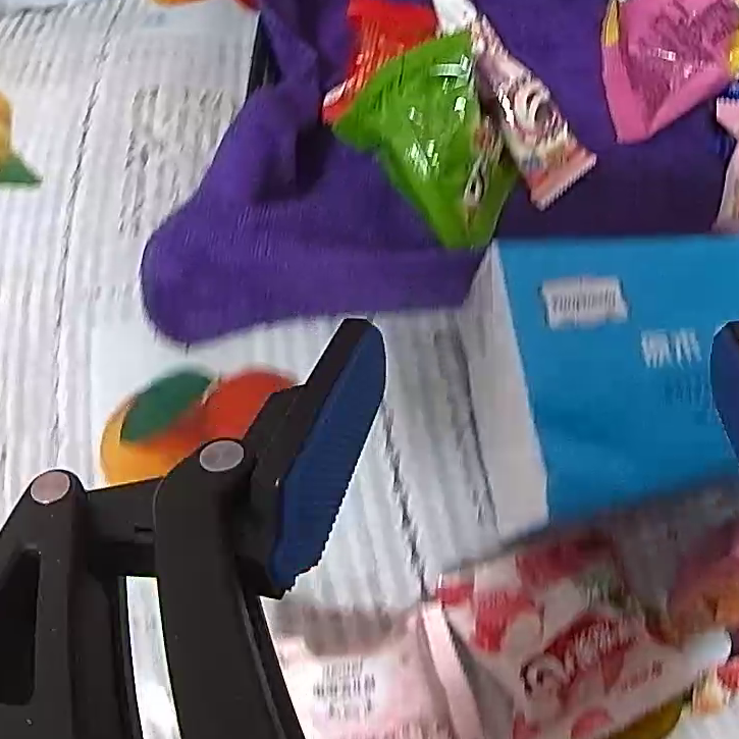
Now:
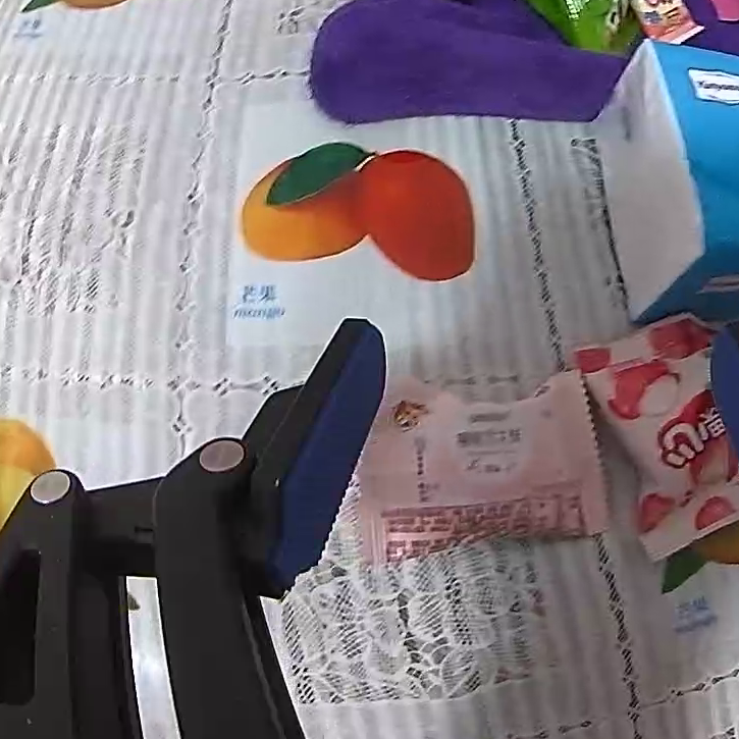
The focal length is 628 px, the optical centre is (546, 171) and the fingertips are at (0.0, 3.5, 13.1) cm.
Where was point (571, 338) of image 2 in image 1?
[435, 563]
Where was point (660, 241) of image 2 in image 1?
[514, 478]
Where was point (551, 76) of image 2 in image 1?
[400, 275]
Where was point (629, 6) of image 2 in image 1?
[502, 156]
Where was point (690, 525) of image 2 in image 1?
[565, 737]
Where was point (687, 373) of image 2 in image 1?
[552, 607]
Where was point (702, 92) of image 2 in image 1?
[556, 316]
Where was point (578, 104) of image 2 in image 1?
[436, 298]
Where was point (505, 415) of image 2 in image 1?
[359, 664]
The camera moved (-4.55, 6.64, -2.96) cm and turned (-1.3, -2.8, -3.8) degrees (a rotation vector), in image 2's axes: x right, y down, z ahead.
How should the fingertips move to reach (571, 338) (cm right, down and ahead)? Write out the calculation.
Match in image 1: (435, 563)
Lens distortion: too large to triangulate
Estimated depth ≈ 21.3 cm
Right of the camera = (x − centre x) × depth ÷ focal length = (571 − 546) × 21.3 ÷ 628 = 0.8 cm
Down from the camera = (y − centre y) × depth ÷ focal length = (338 − 171) × 21.3 ÷ 628 = 5.7 cm
Offset = (right, down, depth) − fingertips = (0.8, 5.7, 21.3) − (0.0, 3.5, 13.1) = (0.8, 2.2, 8.2) cm
Would the fingertips close on that exact spot? no
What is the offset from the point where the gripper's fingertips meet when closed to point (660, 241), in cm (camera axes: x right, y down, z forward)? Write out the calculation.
Match in image 1: (514, 478)
Lens distortion: too large to triangulate
Estimated depth ≈ 20.8 cm
Right of the camera = (x − centre x) × depth ÷ focal length = (660 − 546) × 20.8 ÷ 628 = 3.8 cm
Down from the camera = (y − centre y) × depth ÷ focal length = (241 − 171) × 20.8 ÷ 628 = 2.3 cm
Offset = (right, down, depth) − fingertips = (3.8, 2.3, 20.8) − (0.0, 3.5, 13.1) = (3.8, -1.2, 7.7) cm
Would the fingertips close on that exact spot? no
